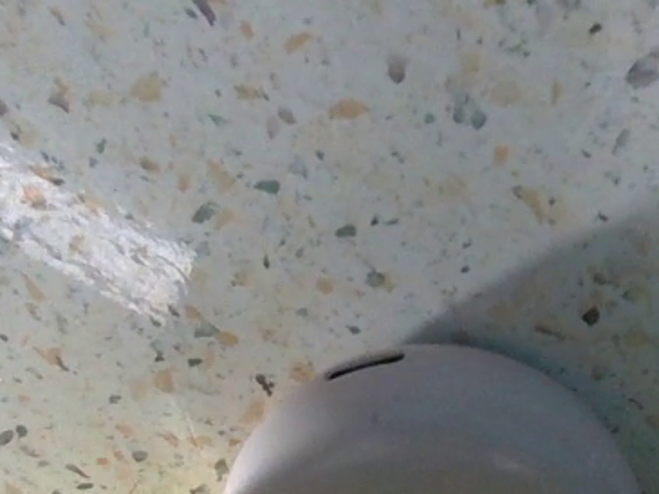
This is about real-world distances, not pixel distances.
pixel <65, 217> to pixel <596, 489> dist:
6.7 centimetres
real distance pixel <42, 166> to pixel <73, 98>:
0.9 centimetres
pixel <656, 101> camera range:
7.2 centimetres
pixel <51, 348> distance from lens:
9.2 centimetres
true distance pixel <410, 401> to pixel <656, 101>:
4.0 centimetres
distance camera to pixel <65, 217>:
8.7 centimetres
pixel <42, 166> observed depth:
8.5 centimetres
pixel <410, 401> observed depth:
7.1 centimetres
